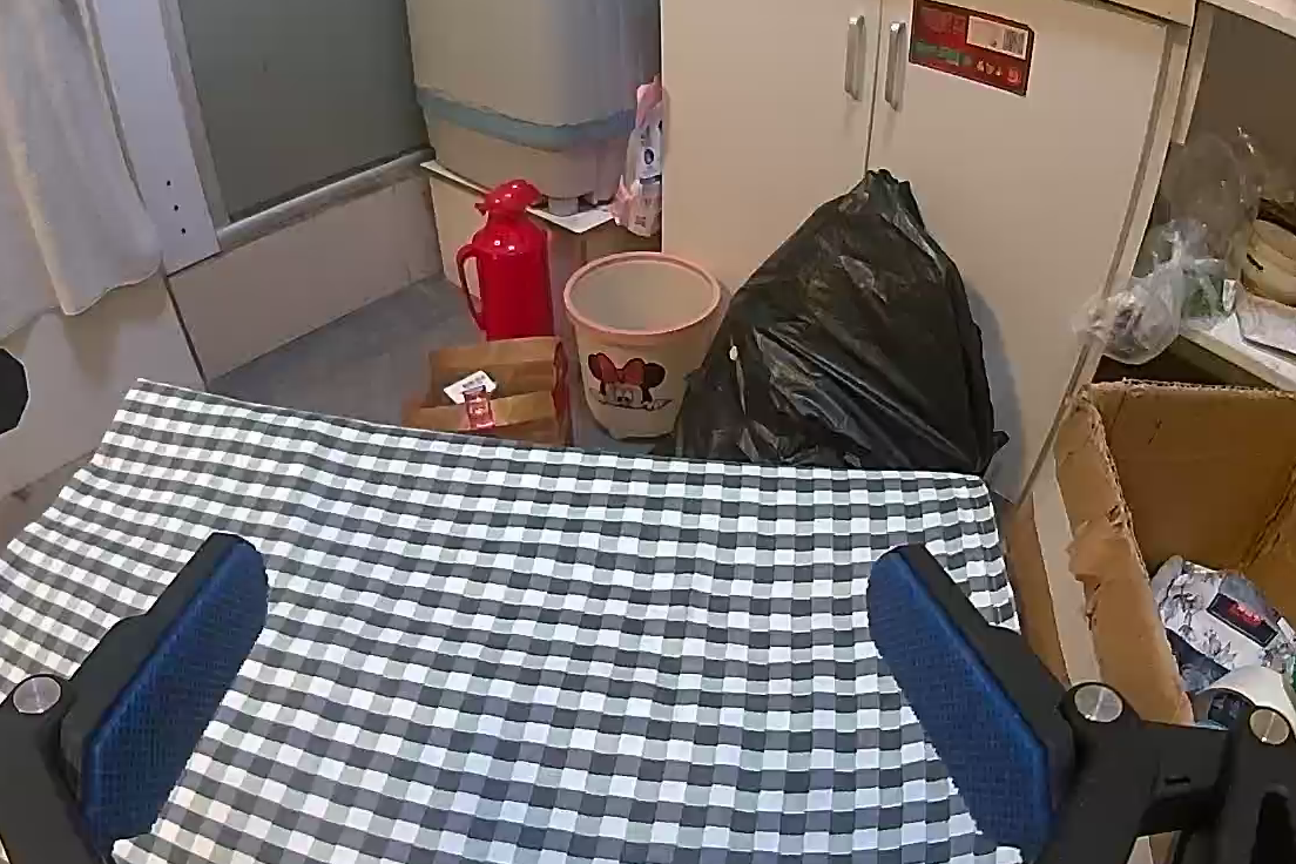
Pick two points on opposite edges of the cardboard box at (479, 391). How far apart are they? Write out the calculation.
Actual span ≈ 18.3 cm
Edges: (425, 391), (568, 391)
Apparent span = 568 − 425 = 143 px
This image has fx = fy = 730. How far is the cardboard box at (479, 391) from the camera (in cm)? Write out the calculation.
Depth = focal length × actual span ÷ apparent span = 730 × 18.3 ÷ 143 = 93.4 cm
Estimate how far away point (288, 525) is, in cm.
37.7
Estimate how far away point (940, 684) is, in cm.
8.2
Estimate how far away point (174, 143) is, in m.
1.118
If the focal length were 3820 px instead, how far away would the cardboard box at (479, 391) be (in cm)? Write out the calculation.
Depth = focal length × actual span ÷ apparent span = 3820 × 18.3 ÷ 143 = 488.9 cm
